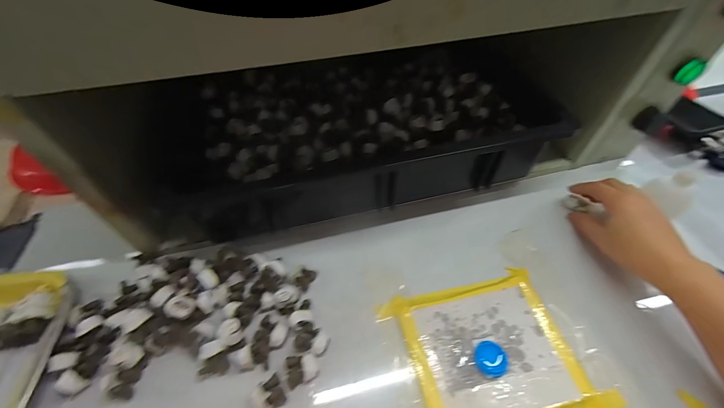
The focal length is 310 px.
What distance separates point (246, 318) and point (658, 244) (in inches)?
15.81

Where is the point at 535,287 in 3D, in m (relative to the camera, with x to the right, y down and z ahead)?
(0.190, 0.092, 0.345)

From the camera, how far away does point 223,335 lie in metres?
0.289

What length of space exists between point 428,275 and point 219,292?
0.219 metres

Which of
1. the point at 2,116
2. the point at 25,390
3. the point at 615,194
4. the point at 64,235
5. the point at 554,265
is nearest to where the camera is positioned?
the point at 2,116

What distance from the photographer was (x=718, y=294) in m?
0.264

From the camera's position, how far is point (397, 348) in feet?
0.991

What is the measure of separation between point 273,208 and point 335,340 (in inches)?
6.34

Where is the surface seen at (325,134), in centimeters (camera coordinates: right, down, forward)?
(-4.7, -8.9, 40.1)

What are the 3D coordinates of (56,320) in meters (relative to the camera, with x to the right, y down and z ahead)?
(-0.289, 0.110, 0.298)

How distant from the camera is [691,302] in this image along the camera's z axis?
27.6 cm

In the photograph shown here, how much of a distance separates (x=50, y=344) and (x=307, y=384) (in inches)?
9.29

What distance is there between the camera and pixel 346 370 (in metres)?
0.290

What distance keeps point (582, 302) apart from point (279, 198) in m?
0.350

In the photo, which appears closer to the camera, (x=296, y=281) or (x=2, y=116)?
(x=2, y=116)

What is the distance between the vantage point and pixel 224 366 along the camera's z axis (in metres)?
0.290

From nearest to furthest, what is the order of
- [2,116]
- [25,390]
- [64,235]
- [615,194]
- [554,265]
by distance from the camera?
[2,116], [25,390], [615,194], [554,265], [64,235]

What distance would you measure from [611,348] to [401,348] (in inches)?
7.89

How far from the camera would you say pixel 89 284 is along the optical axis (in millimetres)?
334

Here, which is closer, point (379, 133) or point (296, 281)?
point (296, 281)

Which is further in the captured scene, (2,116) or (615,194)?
(615,194)

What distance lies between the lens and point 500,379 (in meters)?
0.283

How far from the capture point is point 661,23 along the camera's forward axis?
30.7 centimetres
